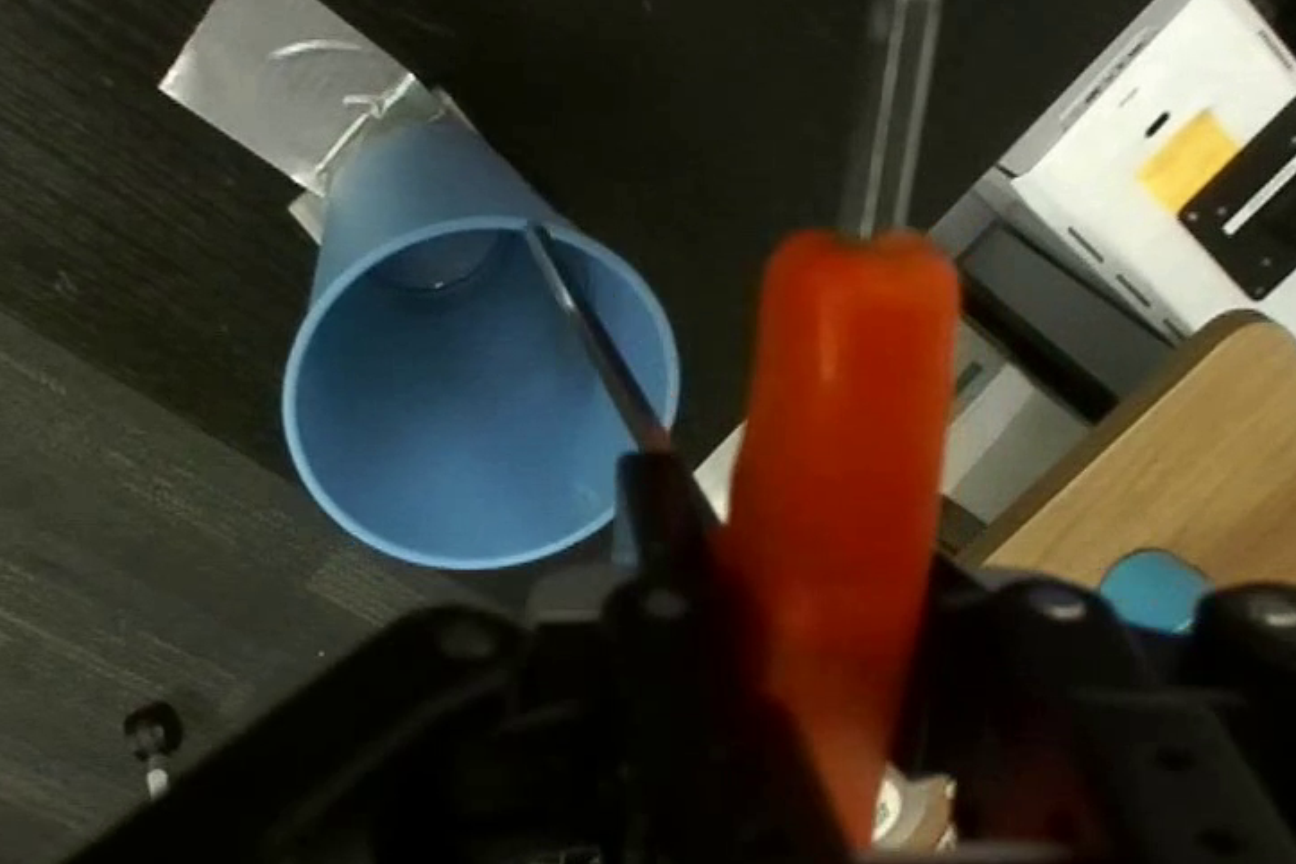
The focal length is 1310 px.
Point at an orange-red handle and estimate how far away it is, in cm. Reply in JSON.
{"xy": [834, 513], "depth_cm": 13.6}
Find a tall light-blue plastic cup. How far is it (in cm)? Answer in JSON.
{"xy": [459, 441], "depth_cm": 36.3}
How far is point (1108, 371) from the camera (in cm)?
120.0
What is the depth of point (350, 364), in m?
0.35
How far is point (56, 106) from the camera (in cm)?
37.8
